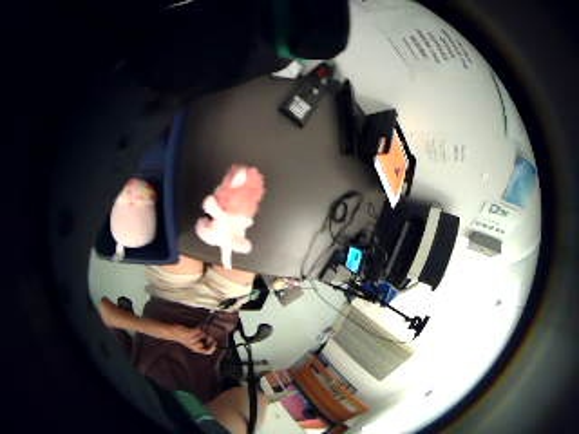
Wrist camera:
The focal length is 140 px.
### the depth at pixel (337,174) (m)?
0.458 meters

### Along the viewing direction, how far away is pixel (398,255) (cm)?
82.9 centimeters

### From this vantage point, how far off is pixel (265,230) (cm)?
37.1 centimeters

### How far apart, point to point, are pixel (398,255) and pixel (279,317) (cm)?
155.7 centimeters

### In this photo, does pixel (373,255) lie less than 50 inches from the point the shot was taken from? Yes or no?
Yes

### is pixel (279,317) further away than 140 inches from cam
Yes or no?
No

